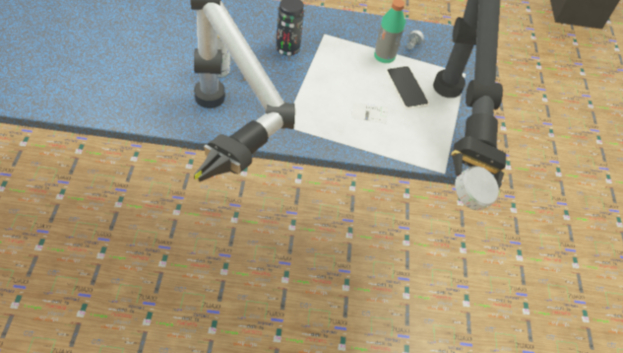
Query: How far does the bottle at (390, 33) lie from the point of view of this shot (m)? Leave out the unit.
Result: 1.53
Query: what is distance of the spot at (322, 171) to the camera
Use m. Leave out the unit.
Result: 2.49
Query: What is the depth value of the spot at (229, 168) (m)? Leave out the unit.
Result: 1.18
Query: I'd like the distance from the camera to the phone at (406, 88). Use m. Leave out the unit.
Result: 1.55
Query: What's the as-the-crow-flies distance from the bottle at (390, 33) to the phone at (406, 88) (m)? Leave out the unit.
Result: 0.14
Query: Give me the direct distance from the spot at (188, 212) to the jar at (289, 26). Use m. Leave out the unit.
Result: 1.03
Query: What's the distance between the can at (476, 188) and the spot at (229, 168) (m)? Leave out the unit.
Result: 0.48
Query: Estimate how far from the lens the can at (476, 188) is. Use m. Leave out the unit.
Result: 1.21
